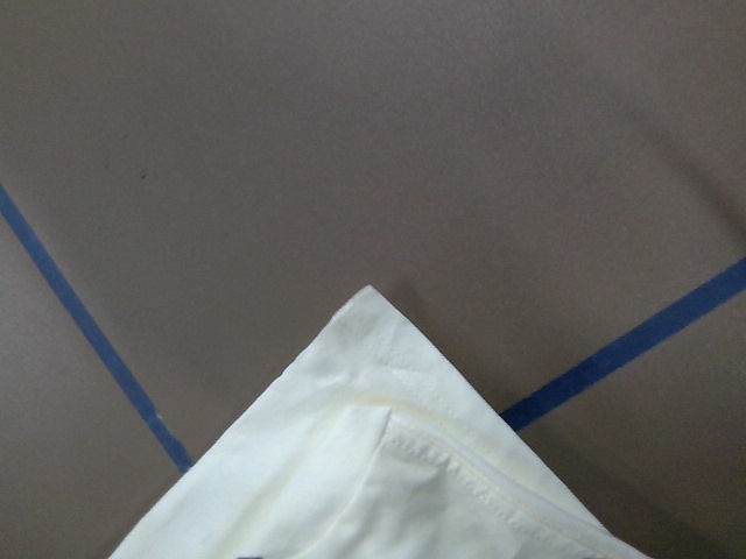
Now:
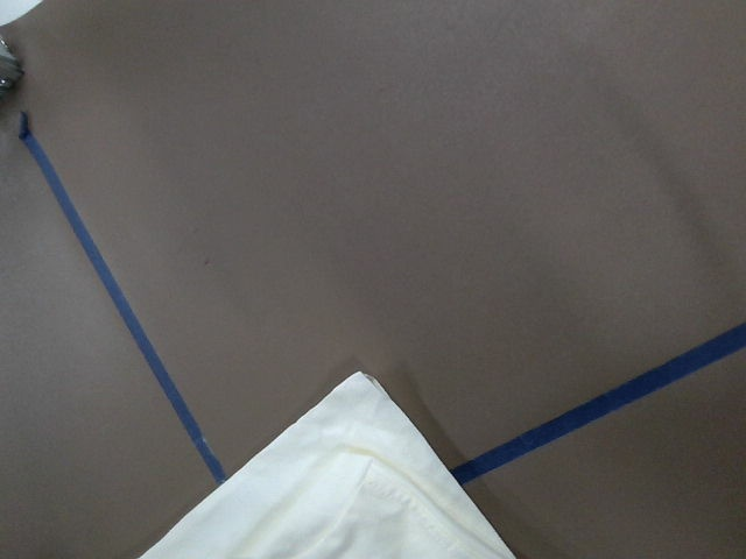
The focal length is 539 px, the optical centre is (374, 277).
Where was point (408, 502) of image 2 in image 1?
[447, 462]
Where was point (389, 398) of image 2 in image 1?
[410, 322]
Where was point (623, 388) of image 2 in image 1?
[734, 268]
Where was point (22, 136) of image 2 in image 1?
out of view
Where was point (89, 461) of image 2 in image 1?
[8, 464]
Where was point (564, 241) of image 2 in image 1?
[638, 75]
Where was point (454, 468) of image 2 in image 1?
[504, 411]
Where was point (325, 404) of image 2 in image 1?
[321, 343]
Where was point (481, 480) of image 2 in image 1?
[543, 423]
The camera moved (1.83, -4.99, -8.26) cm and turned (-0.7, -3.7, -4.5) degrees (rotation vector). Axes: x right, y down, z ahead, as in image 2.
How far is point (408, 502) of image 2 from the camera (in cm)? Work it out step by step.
Match in image 1: (447, 462)
Lens distortion: small
Without the rotation = (447, 462) rotated by (0.7, 3.7, 4.5) degrees = (468, 463)
Shift in x = 468 - 408 = 60 px
Pixels from centre = 468 - 374 = 94 px
Depth = (focal length · move right - pixels from centre · move ahead) / shift = (539 · 1.83 - 94 · (-8.26)) / 60 = (986.37 - (-776.44)) / 60 = 1762.81 / 60 = 29.4 cm
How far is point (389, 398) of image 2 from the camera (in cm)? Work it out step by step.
Match in image 1: (410, 322)
Lens distortion: small
Without the rotation = (410, 322) rotated by (0.7, 3.7, 4.5) degrees = (442, 320)
Shift in y = 320 - 398 = -78 px
Pixels from centre = 320 - 277 = 43 px
Depth = (focal length · move down - pixels from centre · move ahead) / shift = (539 · (-4.99) - 43 · (-8.26)) / (-78) = (-2689.61 - (-355.18)) / (-78) = -2334.43 / (-78) = 29.9 cm
